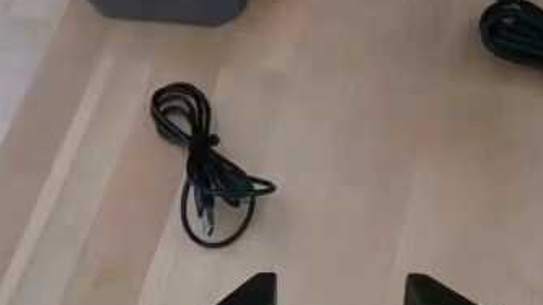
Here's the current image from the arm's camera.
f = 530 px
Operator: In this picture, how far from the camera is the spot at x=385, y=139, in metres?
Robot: 0.331
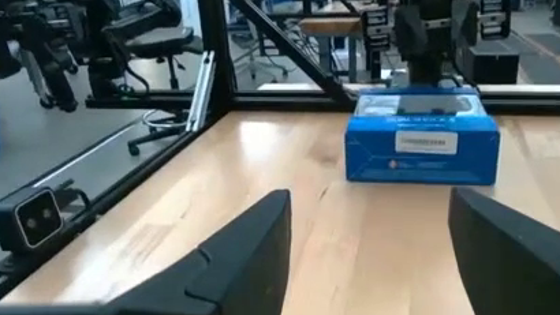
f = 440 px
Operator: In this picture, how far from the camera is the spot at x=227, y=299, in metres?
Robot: 0.064
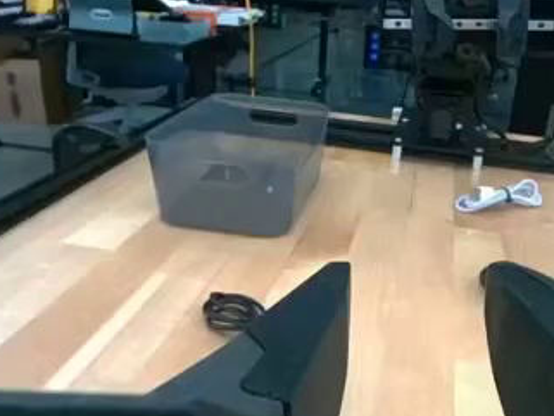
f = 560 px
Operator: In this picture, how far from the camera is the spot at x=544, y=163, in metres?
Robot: 0.716
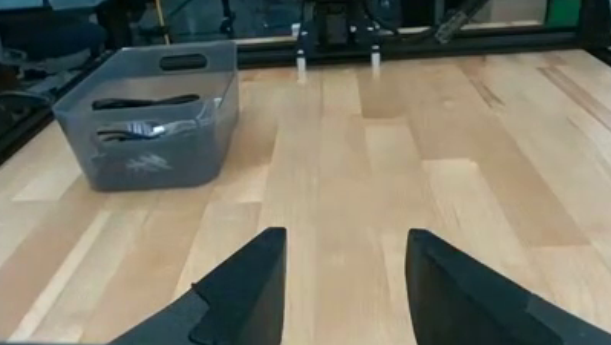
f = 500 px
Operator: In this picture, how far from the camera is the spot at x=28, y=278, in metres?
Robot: 0.359
